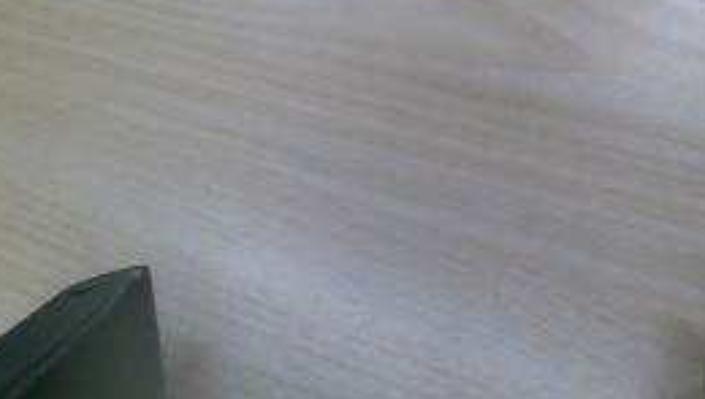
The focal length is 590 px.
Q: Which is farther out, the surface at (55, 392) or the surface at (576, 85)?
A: surface at (576, 85)
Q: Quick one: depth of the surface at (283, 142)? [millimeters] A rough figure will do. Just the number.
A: 127
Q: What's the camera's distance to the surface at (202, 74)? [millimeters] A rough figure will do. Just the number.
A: 137
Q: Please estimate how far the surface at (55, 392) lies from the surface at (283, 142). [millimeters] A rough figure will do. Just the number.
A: 74
